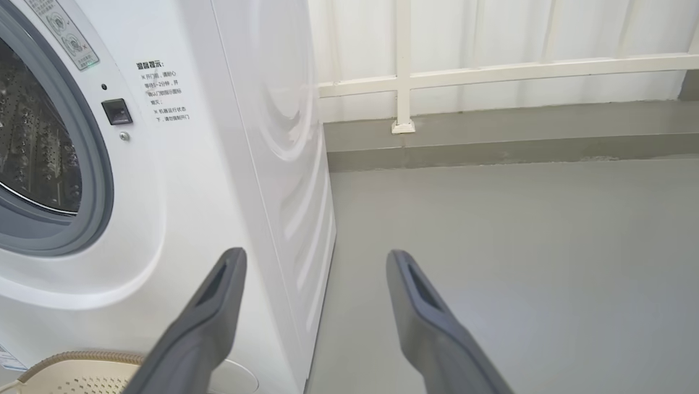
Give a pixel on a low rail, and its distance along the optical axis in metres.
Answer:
(530, 72), 1.013 metres

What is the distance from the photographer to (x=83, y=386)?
47.1cm

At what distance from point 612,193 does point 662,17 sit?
1.532ft

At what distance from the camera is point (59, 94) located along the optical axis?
0.898ft

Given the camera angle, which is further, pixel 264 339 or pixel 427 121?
pixel 427 121

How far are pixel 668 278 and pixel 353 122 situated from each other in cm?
84.3

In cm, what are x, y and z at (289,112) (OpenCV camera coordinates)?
(-7.8, -11.0, 46.4)

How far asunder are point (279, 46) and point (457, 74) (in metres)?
0.732

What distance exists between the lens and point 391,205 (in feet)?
3.073

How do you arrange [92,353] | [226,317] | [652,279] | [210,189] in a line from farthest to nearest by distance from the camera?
[652,279]
[92,353]
[210,189]
[226,317]

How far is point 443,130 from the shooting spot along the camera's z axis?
112.2 cm

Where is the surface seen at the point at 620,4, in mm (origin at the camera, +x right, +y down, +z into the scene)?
(667, -474, 942)

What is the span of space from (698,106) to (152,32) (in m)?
1.424

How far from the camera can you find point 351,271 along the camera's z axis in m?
0.741

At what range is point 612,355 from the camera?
55.4 cm

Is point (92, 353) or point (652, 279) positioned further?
point (652, 279)

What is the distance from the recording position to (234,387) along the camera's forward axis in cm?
48.2

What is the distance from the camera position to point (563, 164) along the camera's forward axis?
1.028 metres
